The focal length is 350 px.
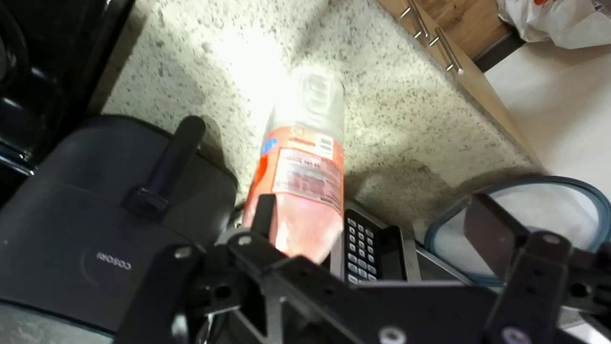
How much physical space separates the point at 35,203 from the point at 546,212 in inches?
28.99

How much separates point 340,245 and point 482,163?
0.258 metres

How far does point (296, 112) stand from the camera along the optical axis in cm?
34.7

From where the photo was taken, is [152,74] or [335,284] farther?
[152,74]

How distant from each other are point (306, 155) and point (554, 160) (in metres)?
0.825

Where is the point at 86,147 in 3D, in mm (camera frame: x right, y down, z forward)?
(-283, -32, 448)

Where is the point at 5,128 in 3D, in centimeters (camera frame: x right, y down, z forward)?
(-41.4, -6.1, 48.2)

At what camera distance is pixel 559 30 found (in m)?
0.903

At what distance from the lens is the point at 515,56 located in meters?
1.195

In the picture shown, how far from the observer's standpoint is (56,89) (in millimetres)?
425

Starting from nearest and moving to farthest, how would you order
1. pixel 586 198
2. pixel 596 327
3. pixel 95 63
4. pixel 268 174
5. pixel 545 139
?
1. pixel 596 327
2. pixel 268 174
3. pixel 95 63
4. pixel 586 198
5. pixel 545 139

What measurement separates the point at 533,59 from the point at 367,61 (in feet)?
3.107

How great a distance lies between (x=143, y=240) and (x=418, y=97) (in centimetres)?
39.1

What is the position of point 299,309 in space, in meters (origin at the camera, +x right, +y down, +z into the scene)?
(-0.002, 0.033, 0.084)

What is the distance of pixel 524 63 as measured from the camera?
1.132m

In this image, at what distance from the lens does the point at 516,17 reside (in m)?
1.053

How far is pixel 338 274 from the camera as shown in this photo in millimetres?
456

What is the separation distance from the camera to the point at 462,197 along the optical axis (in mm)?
596

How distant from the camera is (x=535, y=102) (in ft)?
3.302

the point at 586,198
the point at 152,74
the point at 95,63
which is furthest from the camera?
the point at 586,198

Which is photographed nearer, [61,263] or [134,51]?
[61,263]

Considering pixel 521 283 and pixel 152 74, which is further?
pixel 152 74

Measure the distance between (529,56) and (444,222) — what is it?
837mm
